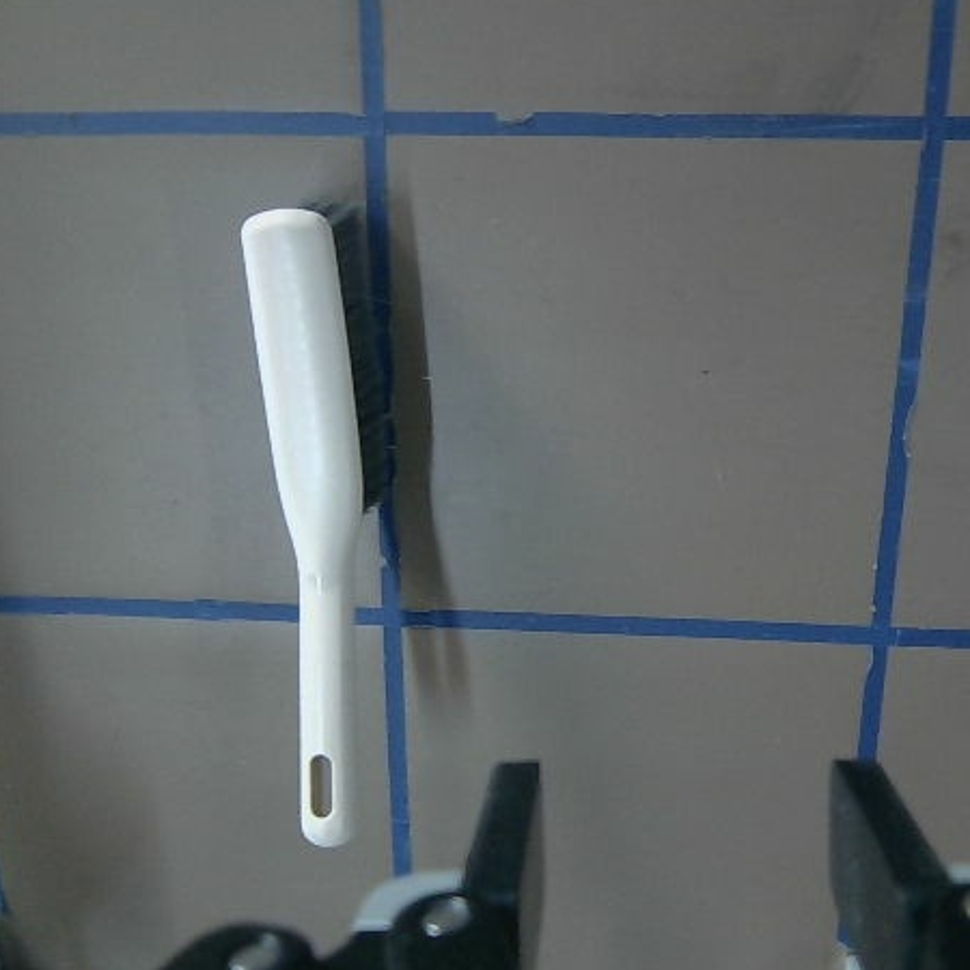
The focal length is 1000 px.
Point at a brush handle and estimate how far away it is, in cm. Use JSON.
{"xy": [289, 242], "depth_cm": 40.1}
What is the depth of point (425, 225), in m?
0.451
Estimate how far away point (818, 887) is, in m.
0.531
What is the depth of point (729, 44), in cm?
42.3
